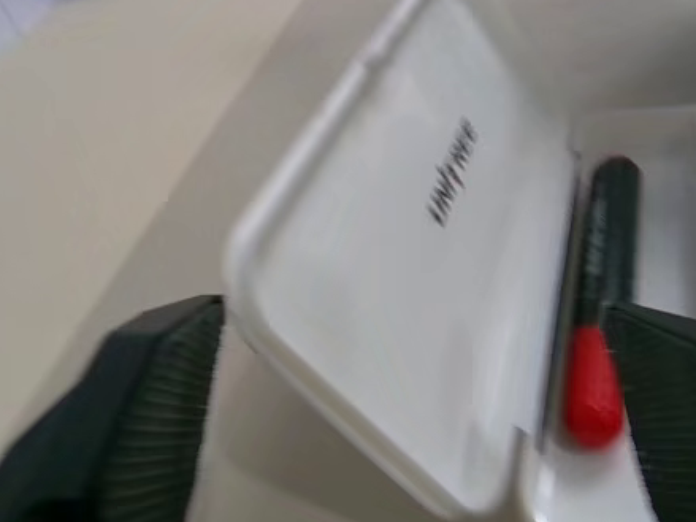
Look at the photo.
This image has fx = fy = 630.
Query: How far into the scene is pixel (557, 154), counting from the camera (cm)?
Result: About 26.0 cm.
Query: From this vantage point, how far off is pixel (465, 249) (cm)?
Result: About 18.4 cm.
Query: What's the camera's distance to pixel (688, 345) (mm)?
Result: About 76 mm.
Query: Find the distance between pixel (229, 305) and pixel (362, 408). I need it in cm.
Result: About 3.6 cm.
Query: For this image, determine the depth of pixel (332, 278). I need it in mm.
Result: About 134 mm.
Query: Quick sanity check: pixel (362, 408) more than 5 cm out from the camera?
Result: Yes.
